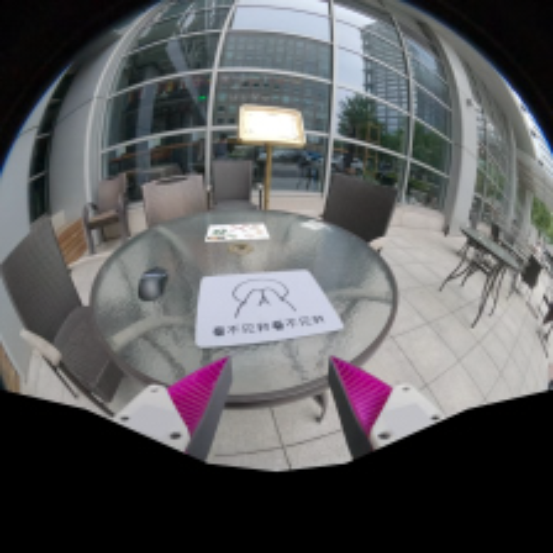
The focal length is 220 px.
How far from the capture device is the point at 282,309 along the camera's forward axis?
41.5cm

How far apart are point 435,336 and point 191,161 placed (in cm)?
346.7

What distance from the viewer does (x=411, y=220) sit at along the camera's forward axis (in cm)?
367.2

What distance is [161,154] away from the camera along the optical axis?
2.40 metres

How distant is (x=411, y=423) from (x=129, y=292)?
1.801ft

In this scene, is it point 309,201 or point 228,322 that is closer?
point 228,322

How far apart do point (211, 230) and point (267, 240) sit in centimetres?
22.2

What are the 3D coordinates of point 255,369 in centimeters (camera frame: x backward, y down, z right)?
(-30.4, 14.0, -3.2)

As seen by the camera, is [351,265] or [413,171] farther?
[413,171]

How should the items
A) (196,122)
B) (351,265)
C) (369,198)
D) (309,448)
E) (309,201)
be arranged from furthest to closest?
(309,201) → (196,122) → (369,198) → (309,448) → (351,265)

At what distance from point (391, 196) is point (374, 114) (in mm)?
2763

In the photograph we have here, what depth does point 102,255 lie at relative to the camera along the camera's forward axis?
74.3 centimetres

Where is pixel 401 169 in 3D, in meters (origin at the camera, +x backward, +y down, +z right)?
(-3.237, -2.033, 2.366)

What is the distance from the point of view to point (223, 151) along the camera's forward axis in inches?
103.41

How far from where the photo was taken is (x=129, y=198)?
8.527 ft

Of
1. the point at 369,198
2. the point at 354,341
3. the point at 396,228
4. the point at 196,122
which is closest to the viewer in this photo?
the point at 354,341

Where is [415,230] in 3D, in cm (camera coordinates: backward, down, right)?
(-365.0, -91.0, 281.3)

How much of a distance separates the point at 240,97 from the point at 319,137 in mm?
1335

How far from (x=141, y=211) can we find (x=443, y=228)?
6.13 m

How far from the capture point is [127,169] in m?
2.34

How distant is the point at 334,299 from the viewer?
456mm

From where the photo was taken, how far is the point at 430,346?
1.20 m

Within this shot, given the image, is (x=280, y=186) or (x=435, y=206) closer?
(x=280, y=186)
